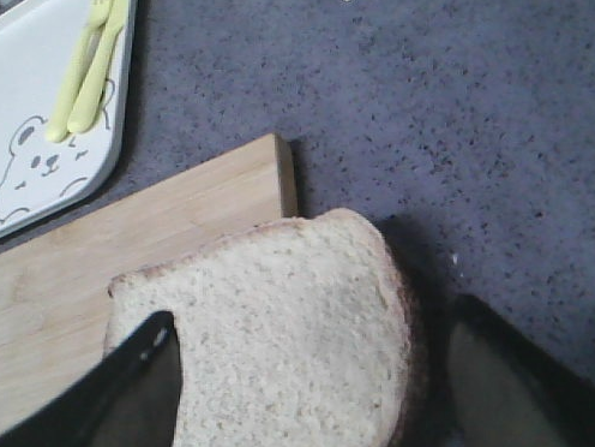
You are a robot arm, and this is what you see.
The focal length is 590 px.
**What's the depth to the spot at 304,399, in centimetres?**
20.6 cm.

**What's the depth to the spot at 426,437, in centimetres?**
21.3 cm.

**What's the depth to the spot at 462,391, in centimetres?**
10.7 cm.

**What's the depth to the spot at 49,186, in centimetres?**
39.7 cm.

**What's the depth to the spot at 404,10, in centimetres?**
30.9 cm.

